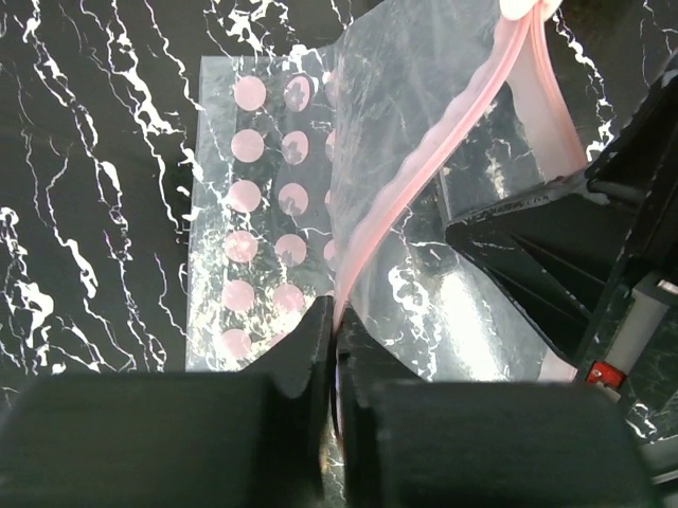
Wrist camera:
1. Depth estimate for pixel (1, 338), please.
The camera is 14.1 inches from pixel (1, 338).
2. camera to pixel (512, 373) distance pls
It's 12.6 inches away.
3. I want to know how far pixel (494, 145) is from pixel (102, 214).
Somewhere around 12.7 inches.
